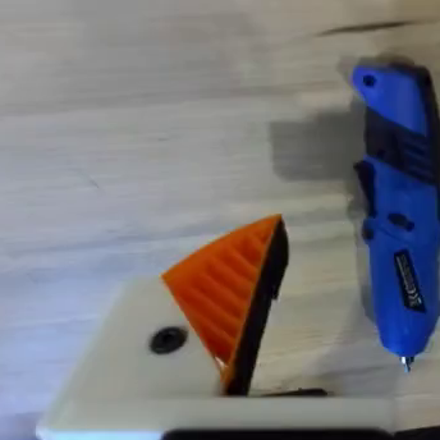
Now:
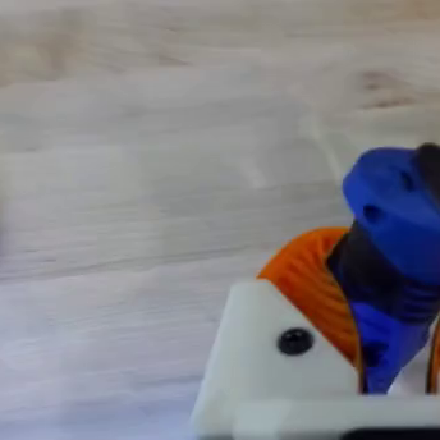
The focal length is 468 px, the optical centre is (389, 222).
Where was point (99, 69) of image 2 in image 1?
out of view
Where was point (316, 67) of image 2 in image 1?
out of view
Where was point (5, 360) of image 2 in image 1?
out of view
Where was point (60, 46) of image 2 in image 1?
out of view
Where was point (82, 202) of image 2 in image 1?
out of view
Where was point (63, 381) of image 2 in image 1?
out of view
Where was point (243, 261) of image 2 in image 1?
[138, 118]
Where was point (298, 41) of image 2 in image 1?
out of view
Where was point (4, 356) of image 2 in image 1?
out of view
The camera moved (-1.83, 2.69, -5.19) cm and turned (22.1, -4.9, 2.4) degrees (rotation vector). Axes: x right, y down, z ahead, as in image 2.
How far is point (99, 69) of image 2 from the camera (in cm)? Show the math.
In image 1: out of view, so can't triangulate
Depth ~ 33.9 cm
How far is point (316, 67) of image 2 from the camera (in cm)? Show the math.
In image 1: out of view, so can't triangulate
Depth ~ 34.8 cm
